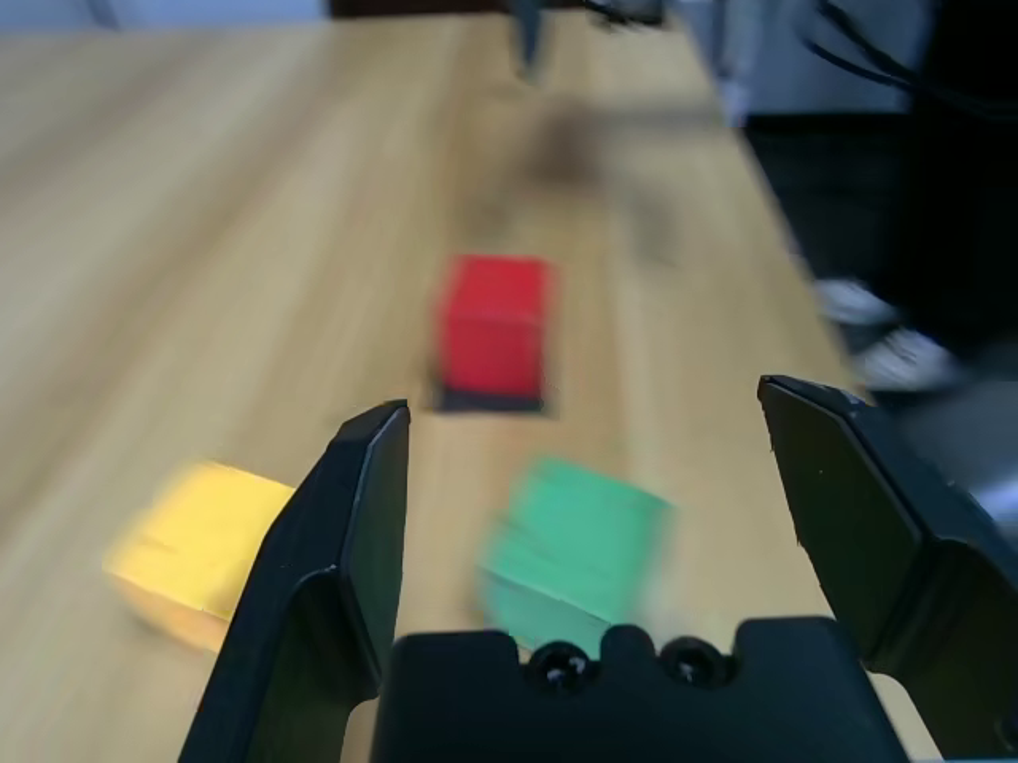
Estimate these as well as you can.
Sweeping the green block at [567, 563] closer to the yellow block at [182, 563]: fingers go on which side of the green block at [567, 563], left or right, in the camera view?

right

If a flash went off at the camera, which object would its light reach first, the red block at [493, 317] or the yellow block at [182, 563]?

the yellow block

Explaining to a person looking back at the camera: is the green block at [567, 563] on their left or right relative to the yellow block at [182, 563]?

left

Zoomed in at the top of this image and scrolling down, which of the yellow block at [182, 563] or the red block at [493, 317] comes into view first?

the red block

